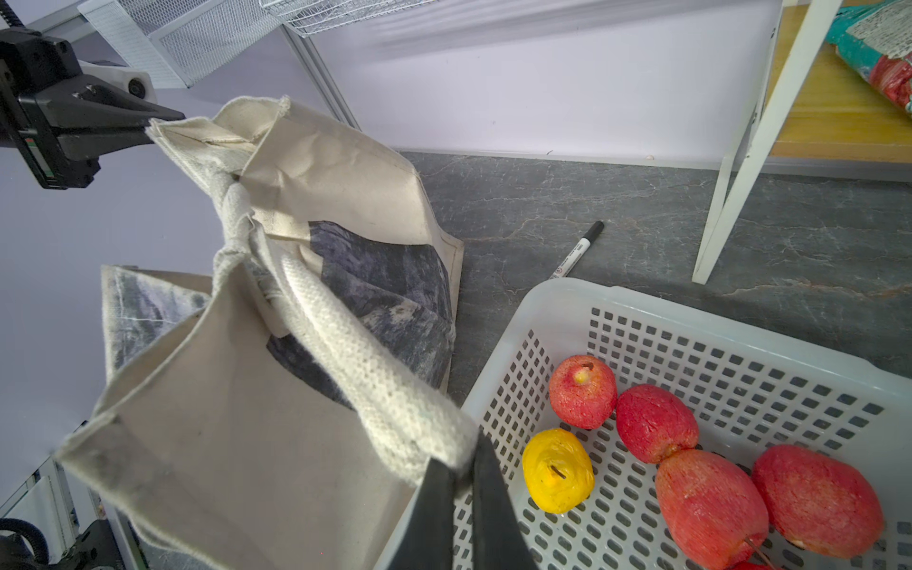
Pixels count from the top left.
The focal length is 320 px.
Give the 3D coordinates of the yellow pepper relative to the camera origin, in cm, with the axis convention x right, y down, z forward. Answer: (7.0, 12.7, 23.4)
